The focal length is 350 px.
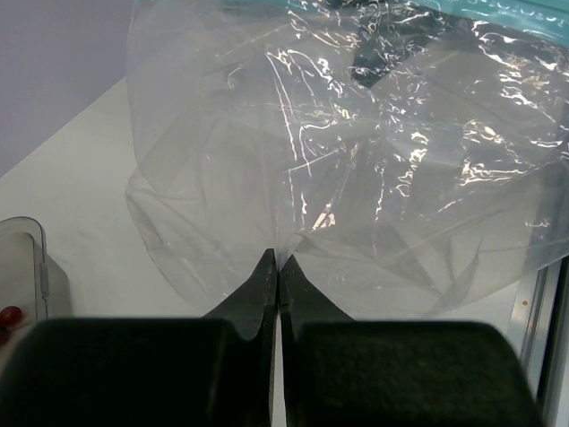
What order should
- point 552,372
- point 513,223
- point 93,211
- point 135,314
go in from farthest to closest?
point 93,211, point 135,314, point 513,223, point 552,372

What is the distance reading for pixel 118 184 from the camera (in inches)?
19.51

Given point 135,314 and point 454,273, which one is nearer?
point 454,273

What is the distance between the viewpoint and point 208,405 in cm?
2.9

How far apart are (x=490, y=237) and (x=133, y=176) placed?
17.23 inches

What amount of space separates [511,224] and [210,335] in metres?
0.379

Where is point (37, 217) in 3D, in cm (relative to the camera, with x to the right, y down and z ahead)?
(-34.3, 0.6, 48.1)

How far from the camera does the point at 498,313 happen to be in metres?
0.323

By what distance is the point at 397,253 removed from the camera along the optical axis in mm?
330

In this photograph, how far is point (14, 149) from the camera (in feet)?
1.795

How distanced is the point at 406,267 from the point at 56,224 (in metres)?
0.447

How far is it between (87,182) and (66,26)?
26.2cm

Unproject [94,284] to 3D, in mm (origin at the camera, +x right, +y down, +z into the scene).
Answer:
(-221, 83, 404)

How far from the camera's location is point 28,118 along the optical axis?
0.549 meters

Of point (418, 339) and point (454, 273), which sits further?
point (454, 273)

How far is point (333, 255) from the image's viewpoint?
332 mm

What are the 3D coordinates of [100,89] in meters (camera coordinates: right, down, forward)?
(-0.335, -0.226, 0.634)

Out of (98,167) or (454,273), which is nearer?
(454,273)

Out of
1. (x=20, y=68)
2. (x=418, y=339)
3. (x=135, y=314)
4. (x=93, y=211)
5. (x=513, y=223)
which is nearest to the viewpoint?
(x=418, y=339)

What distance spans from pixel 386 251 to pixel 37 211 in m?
0.474

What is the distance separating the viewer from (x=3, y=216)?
1.613 ft

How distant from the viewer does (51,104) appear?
0.571 m
